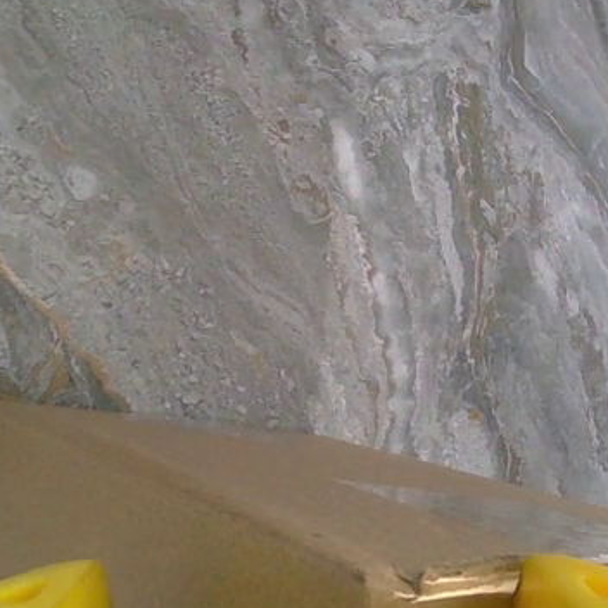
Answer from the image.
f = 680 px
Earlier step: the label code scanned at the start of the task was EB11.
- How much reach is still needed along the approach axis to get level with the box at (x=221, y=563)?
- Approximately 6 mm.
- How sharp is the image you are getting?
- Somewhat soft and grainy
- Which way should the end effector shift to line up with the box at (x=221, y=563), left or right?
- Left, I think.
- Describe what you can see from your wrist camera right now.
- A grey, marble-like surface with pale veins and some brownish streaks fills most of the view. Across the bottom is a brown cardboard-like object with a worn, torn-looking edge, and yellow gripper tips show at the two lower corners.
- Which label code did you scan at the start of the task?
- EB11
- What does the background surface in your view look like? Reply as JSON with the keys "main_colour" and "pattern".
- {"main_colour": "grey", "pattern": "marble-like veins"}
